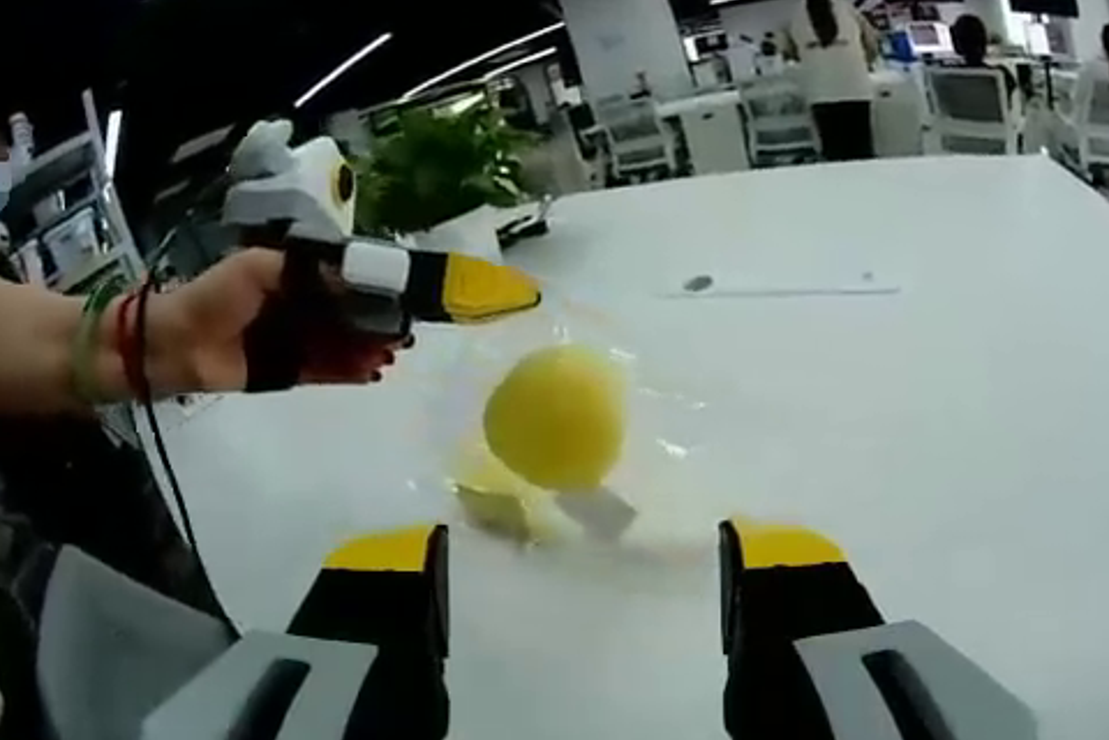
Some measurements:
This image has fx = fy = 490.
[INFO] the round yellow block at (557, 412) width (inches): 3.0
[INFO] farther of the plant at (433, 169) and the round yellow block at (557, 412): plant
